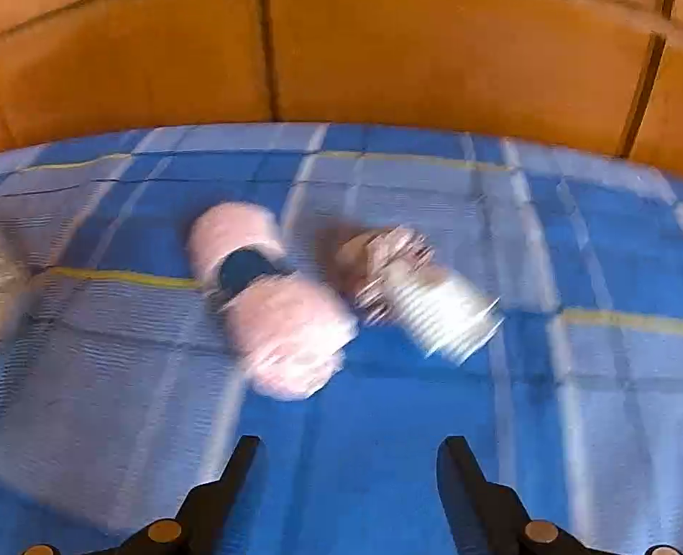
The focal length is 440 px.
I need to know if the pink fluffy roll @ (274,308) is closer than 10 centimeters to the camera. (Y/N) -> N
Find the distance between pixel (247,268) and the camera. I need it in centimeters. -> 22.3 centimeters
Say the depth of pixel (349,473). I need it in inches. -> 7.2 inches
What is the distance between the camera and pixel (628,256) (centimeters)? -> 28.0 centimeters
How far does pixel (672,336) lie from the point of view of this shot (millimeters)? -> 229 millimeters
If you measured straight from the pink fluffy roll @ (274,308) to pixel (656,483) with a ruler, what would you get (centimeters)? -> 21.3 centimeters
